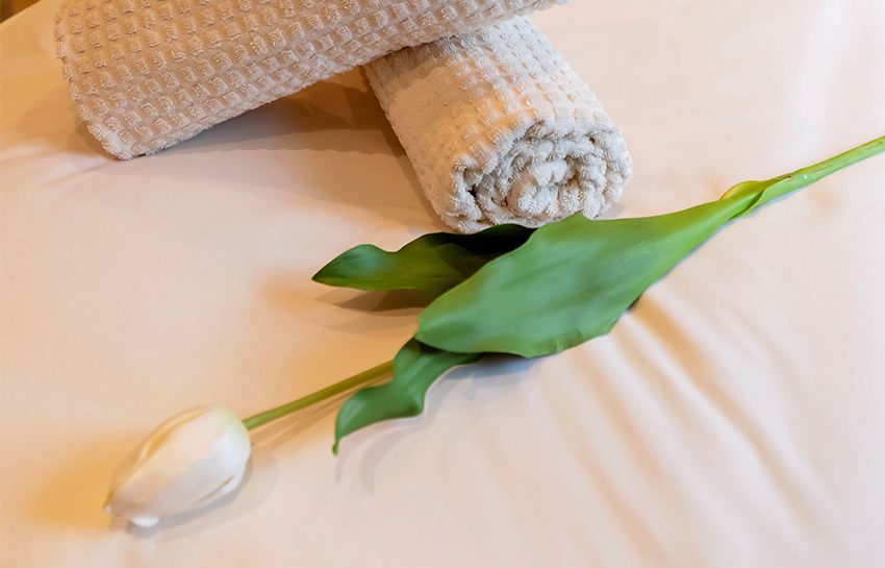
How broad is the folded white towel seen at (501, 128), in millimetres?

88

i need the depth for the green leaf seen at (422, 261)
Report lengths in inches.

19.5

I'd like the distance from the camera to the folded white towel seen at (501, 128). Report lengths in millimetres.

492

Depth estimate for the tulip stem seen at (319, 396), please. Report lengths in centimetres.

45.3

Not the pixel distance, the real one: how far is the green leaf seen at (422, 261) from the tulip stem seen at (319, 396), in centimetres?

7.7

